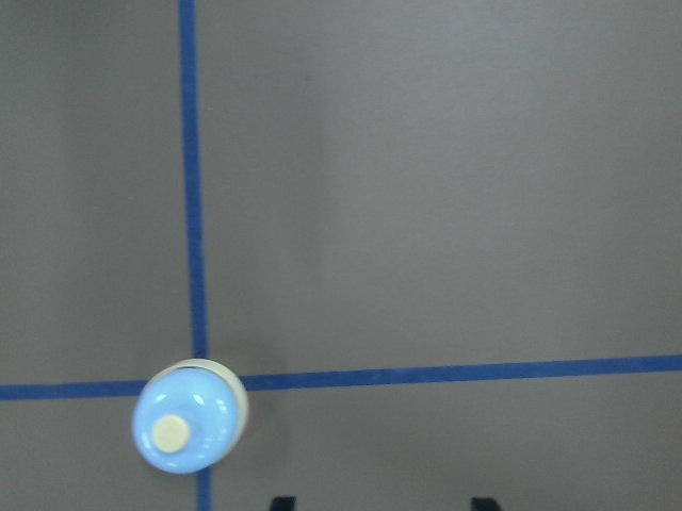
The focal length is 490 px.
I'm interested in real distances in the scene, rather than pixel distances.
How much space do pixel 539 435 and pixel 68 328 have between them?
0.989 ft

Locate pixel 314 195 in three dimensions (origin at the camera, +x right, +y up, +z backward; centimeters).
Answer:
(-1.6, 3.6, -30.4)

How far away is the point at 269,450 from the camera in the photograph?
1.008 ft

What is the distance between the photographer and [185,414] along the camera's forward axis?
0.271 metres

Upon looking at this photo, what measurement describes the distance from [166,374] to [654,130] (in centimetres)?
32.7

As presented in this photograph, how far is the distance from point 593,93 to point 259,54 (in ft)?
0.672

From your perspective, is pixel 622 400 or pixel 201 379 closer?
pixel 201 379

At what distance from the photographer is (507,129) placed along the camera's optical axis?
0.300 m

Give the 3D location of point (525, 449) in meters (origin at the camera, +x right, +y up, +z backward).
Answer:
(0.114, -0.122, -0.304)

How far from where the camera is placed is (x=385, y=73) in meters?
0.301

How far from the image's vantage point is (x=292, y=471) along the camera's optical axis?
30.8cm

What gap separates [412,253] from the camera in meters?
0.303

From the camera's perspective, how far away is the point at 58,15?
0.305 m

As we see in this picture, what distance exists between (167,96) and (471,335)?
0.239m

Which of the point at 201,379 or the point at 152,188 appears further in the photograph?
the point at 152,188

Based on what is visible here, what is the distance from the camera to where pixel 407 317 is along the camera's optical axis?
0.997 ft

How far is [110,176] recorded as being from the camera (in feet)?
1.004

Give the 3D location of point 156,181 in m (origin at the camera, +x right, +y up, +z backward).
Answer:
(-0.115, 0.045, -0.306)

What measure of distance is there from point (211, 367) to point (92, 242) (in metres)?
0.109

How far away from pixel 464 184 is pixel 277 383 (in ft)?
0.554
